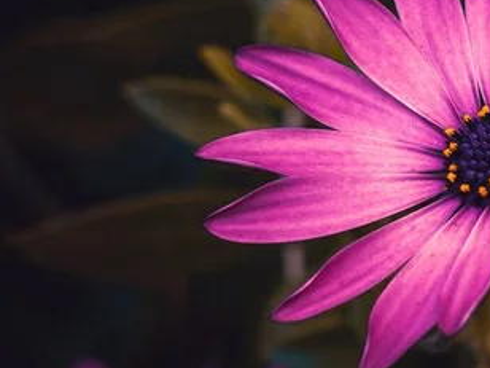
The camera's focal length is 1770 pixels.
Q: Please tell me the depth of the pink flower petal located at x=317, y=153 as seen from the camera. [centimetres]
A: About 19.9 centimetres.
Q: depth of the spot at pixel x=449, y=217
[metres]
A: About 0.203 metres.
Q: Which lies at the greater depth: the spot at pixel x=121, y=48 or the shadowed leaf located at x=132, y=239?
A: The spot at pixel x=121, y=48.
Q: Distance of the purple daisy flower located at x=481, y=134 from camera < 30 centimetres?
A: Yes.
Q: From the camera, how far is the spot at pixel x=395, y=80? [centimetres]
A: About 20.7 centimetres.
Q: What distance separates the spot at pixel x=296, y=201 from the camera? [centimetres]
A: About 19.6 centimetres.
